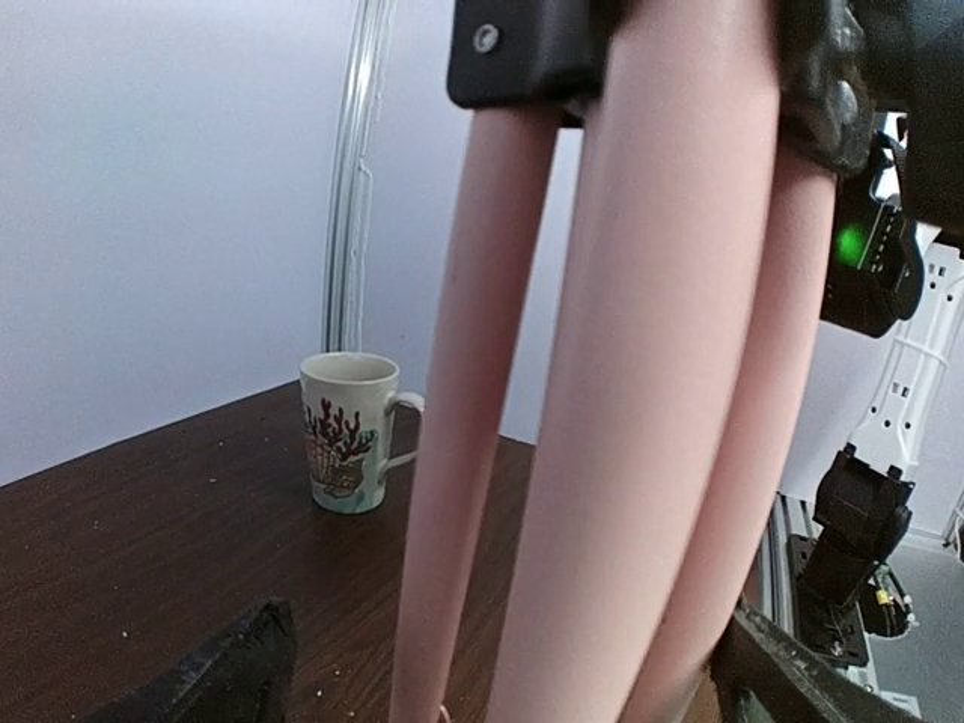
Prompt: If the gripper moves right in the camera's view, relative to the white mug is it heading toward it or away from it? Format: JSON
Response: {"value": "away from it"}

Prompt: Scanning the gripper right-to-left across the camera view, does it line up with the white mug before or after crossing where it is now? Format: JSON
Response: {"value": "after"}

